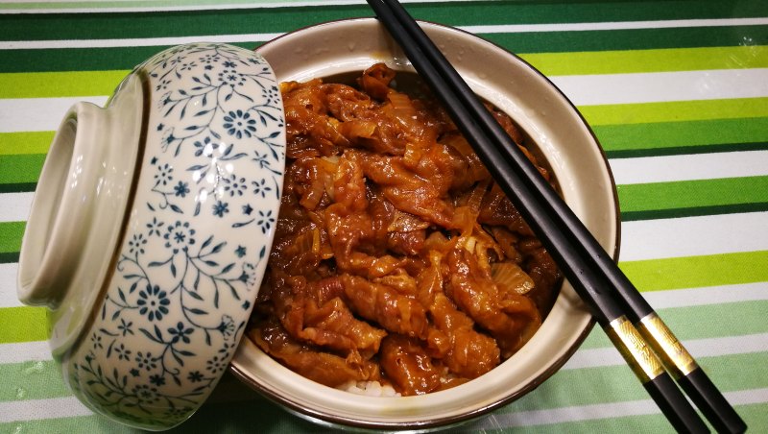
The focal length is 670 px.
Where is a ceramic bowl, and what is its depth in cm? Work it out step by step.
Pixel: (156, 230)
Edge pixels: (108, 415), (208, 46)
Span in pixels = √((208 − 108)² + (415 − 46)²) = 382 px
True span ≈ 13.8 cm
Depth = focal length × true span ÷ span in pixels = 670 × 13.8 ÷ 382 = 24.2 cm
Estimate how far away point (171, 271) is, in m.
0.23
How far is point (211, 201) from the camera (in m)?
0.24
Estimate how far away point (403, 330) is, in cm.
26.4
